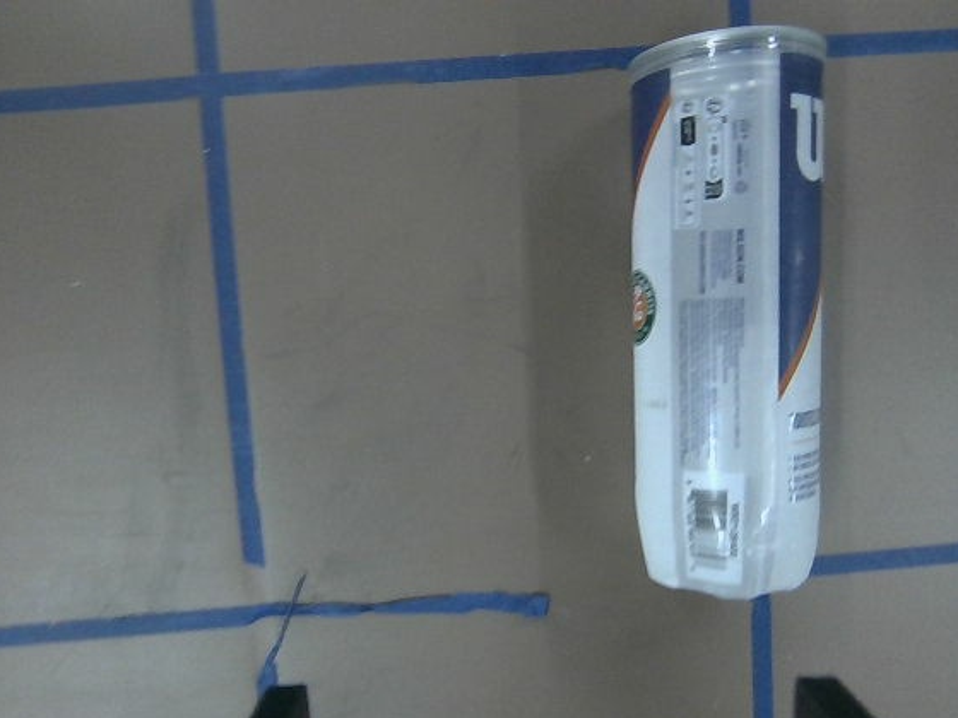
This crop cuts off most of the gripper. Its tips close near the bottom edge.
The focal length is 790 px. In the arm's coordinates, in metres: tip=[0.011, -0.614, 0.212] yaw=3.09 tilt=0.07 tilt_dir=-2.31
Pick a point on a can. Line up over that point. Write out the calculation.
Can: pixel (729, 98)
Spot straight below the gripper: (496, 516)
Offset right in the picture ≈ 0.083 m
Offset up in the picture ≈ 0.164 m
Picture right, in the arm's axes = (cos(yaw), sin(yaw)) = (cos(3.09), sin(3.09)) = (-0.999, 0.052)
Picture up, in the arm's axes = (-sin(yaw), cos(yaw)) = (-0.052, -0.999)
Move = offset right · picture right + offset up · picture up = 0.083 · (-0.999, 0.052) + 0.164 · (-0.052, -0.999) = (-0.091, -0.160) m
Goal = tip + move = (0.011, -0.614) + (-0.091, -0.160) = (-0.080, -0.774) m
Distance to move = √((-0.091)² + (-0.160)²) = 0.184 m
Lined up to begin with (within 0.02 m)? 0.184 ≥ 0.02, so no
